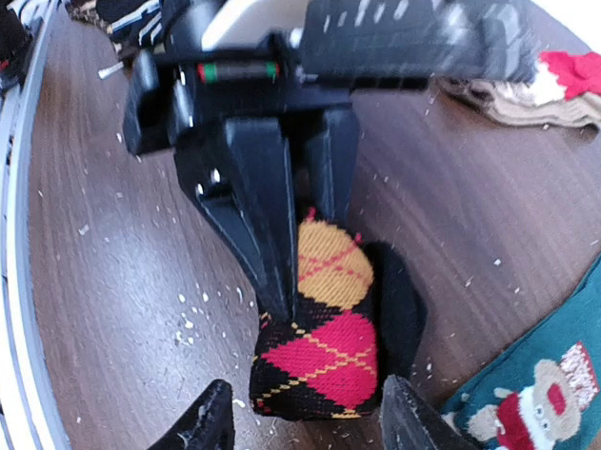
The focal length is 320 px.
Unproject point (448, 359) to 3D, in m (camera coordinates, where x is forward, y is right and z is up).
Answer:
(0.146, 0.076, -0.070)

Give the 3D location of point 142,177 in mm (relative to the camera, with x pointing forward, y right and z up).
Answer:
(194, -104, 31)

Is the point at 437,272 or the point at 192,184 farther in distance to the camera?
the point at 437,272

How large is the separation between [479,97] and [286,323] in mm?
205

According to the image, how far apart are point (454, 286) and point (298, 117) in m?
0.122

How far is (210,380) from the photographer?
143 mm

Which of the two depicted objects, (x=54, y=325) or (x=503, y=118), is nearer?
(x=54, y=325)

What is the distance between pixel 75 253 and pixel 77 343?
5.7 centimetres

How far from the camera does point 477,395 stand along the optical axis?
12.8cm

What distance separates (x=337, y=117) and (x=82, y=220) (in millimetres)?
175

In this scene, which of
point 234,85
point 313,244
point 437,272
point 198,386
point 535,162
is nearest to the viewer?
point 234,85

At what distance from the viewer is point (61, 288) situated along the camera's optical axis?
161 mm

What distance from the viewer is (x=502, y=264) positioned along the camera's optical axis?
167 millimetres

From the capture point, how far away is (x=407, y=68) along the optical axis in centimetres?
5.3

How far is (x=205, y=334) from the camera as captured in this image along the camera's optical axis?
0.502 ft

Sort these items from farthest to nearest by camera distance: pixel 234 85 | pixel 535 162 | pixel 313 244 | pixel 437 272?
1. pixel 535 162
2. pixel 437 272
3. pixel 313 244
4. pixel 234 85

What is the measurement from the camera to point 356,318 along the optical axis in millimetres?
110

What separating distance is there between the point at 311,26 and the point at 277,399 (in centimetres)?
11.7

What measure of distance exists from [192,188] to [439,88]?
205 mm

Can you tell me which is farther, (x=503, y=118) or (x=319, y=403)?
(x=503, y=118)

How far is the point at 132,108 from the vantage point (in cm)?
9.5

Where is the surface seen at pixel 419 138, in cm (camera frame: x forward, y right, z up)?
(20.5, 8.1, 5.9)

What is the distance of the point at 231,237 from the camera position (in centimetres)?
13.0
